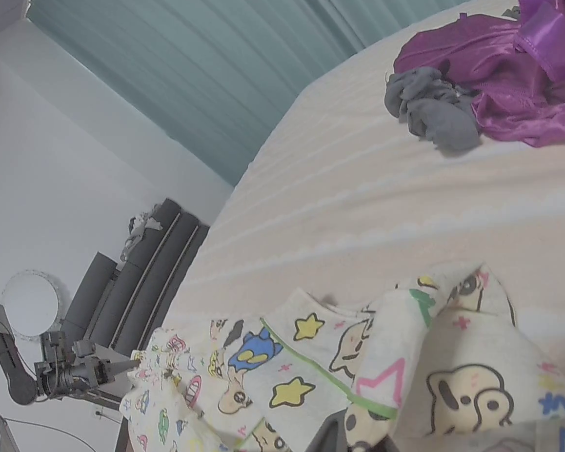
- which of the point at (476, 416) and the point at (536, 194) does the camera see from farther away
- The point at (536, 194) lies farther out.
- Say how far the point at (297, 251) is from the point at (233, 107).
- roughly 184.1 cm
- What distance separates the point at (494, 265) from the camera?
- The point at (494, 265) sits about 10.9 cm away.
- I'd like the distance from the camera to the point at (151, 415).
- 28.9 cm.
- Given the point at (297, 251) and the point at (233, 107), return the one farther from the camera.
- The point at (233, 107) is further away.
